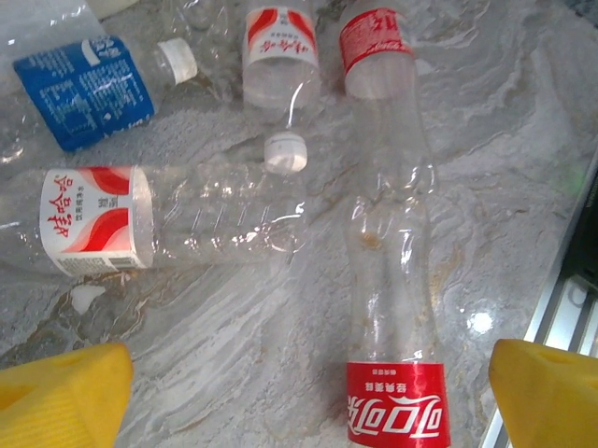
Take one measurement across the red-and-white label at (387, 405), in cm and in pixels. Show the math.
Actual size ≈ 5.8 cm
Edge pixels: (348, 405), (447, 405)
Apparent size = 447 − 348 = 99 px
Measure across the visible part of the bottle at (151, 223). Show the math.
Actual size ≈ 6.6 cm
Edge pixels: (149, 167), (154, 267)
Apparent size = √((154 − 149)² + (267 − 167)²) = 100 px
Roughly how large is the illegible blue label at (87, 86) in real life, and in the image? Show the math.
Actual size ≈ 6.6 cm
Edge pixels: (39, 109), (134, 66)
Apparent size = √((134 − 39)² + (109 − 66)²) = 104 px
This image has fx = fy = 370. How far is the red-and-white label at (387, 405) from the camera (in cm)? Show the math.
Distance from the camera = focal length × actual size ÷ apparent size = 370 × 5.8 ÷ 99 = 21.7 cm
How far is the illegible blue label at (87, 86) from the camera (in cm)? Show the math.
Distance from the camera = focal length × actual size ÷ apparent size = 370 × 6.6 ÷ 104 = 23.5 cm
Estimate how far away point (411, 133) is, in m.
0.279
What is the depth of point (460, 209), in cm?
32.8
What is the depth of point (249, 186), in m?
0.261
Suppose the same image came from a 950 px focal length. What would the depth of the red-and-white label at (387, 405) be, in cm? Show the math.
Distance from the camera = focal length × actual size ÷ apparent size = 950 × 5.8 ÷ 99 = 55.7 cm
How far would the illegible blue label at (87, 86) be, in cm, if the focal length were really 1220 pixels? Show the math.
Distance from the camera = focal length × actual size ÷ apparent size = 1220 × 6.6 ÷ 104 = 77.4 cm
